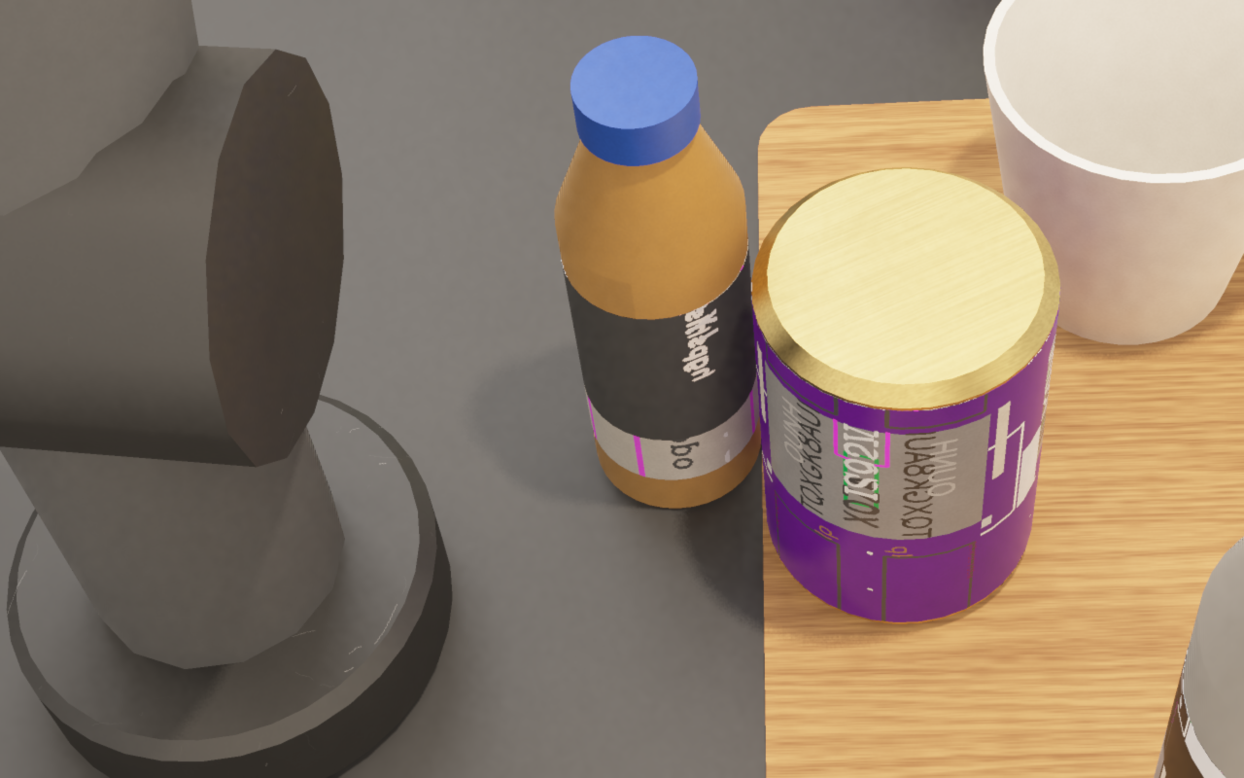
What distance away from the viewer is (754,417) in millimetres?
592

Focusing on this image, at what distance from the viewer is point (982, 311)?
1.623ft

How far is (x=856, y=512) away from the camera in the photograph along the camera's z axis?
527mm

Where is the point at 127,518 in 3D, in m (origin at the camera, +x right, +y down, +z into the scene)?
(-0.115, 0.030, 0.488)

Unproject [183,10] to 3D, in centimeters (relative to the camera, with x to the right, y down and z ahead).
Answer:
(-8.9, -7.7, 42.7)

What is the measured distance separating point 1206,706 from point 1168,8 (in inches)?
10.28

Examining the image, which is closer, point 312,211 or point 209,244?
point 209,244

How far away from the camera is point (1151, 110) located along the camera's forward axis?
630 millimetres

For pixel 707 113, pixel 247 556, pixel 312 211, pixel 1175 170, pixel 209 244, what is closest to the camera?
pixel 209 244

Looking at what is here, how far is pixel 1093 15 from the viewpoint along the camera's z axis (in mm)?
606

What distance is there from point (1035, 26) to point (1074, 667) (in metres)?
0.181

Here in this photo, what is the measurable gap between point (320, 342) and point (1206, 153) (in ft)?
0.950

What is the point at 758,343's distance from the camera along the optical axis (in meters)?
0.512

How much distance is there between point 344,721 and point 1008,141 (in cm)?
23.5

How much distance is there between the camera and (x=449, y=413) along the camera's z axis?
24.78 inches

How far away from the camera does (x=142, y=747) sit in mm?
537

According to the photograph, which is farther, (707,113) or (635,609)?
(707,113)
